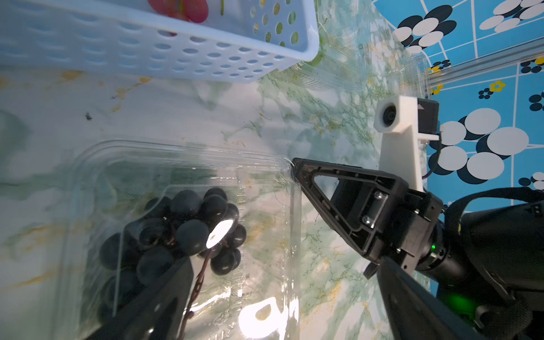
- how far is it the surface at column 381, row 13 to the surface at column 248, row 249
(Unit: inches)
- It comes to 23 inches.
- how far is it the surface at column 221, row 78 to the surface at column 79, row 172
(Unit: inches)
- It comes to 5 inches.
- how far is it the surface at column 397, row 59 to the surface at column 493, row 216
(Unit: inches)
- It comes to 19 inches.
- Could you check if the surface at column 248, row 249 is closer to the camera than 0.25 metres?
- yes
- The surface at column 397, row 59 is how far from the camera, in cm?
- I'd estimate 51 centimetres.
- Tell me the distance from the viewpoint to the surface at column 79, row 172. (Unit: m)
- 0.12 metres.
